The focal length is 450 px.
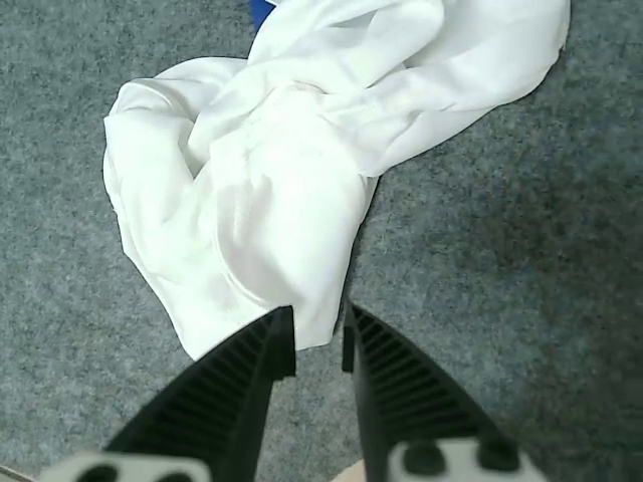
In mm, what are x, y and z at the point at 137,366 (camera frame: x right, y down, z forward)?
(-105, 71, 262)

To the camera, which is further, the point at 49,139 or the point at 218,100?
the point at 49,139

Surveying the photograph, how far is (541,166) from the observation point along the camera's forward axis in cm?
22.9

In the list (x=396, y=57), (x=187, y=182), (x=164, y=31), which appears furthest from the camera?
(x=164, y=31)

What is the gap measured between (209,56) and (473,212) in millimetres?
171

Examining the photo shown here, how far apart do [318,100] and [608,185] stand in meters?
0.15

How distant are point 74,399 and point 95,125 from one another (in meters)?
0.16

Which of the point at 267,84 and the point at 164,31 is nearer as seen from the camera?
the point at 267,84

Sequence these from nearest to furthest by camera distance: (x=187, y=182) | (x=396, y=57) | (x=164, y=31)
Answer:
1. (x=396, y=57)
2. (x=187, y=182)
3. (x=164, y=31)

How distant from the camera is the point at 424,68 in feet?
0.68

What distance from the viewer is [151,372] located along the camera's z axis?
0.26m

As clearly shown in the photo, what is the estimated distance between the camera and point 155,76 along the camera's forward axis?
0.873ft

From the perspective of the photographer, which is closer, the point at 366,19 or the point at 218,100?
the point at 366,19

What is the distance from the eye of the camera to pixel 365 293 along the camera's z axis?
240 mm

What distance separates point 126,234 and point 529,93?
0.740 ft

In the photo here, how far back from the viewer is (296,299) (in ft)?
0.70

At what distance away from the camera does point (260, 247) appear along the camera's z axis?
0.21 m

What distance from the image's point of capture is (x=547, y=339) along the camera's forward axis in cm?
22.5

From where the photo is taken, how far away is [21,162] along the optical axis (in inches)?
11.00

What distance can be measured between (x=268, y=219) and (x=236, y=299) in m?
0.04

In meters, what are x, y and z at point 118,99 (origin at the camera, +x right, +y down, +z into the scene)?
(-0.108, -0.077, 0.244)

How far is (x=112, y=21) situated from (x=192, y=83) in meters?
0.07

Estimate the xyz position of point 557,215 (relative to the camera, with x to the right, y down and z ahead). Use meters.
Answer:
(0.118, -0.014, 0.227)
